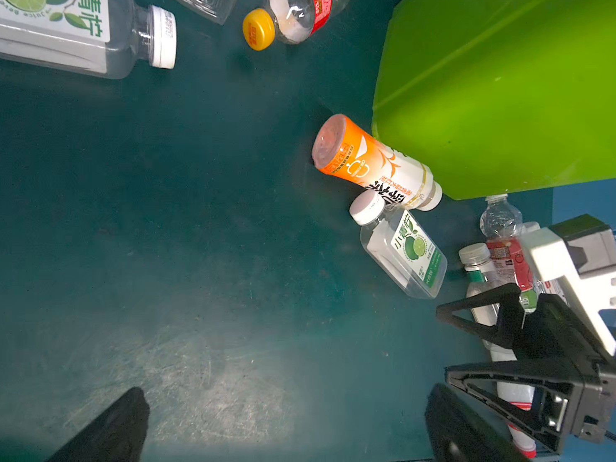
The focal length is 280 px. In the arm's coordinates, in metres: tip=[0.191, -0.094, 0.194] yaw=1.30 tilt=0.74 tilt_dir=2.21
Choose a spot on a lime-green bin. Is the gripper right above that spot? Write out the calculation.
Lime-green bin: pixel (534, 86)
Going straight down, the gripper lands at: (185, 312)
Error right in the picture ≈ 0.263 m
Error up in the picture ≈ 0.186 m
Picture right, in the arm's axes = (cos(yaw), sin(yaw)) = (cos(1.30), sin(1.30)) = (0.267, 0.964)
Picture up, in the arm's axes = (-sin(yaw), cos(yaw)) = (-0.964, 0.267)
Move = error right × picture right + error up × picture up = 0.263 × (0.267, 0.964) + 0.186 × (-0.964, 0.267) = (-0.109, 0.303) m
New position = tip + move = (0.191, -0.094) + (-0.109, 0.303) = (0.082, 0.209) m
Length of the move = √((-0.109)² + 0.303²) = 0.322 m
Lined up (within 0.02 m)? 0.322 ≥ 0.02, so no
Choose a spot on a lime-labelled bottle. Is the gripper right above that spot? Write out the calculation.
Lime-labelled bottle: pixel (54, 15)
Going straight down, the gripper lands at: (185, 312)
Error right in the picture ≈ -0.096 m
Error up in the picture ≈ 0.197 m
Picture right, in the arm's axes = (cos(yaw), sin(yaw)) = (cos(1.30), sin(1.30)) = (0.267, 0.964)
Picture up, in the arm's axes = (-sin(yaw), cos(yaw)) = (-0.964, 0.267)
Move = error right × picture right + error up × picture up = -0.096 × (0.267, 0.964) + 0.197 × (-0.964, 0.267) = (-0.216, -0.040) m
New position = tip + move = (0.191, -0.094) + (-0.216, -0.040) = (-0.025, -0.134) m
Length of the move = √((-0.216)² + (-0.040)²) = 0.220 m
Lined up (within 0.02 m)? 0.220 ≥ 0.02, so no
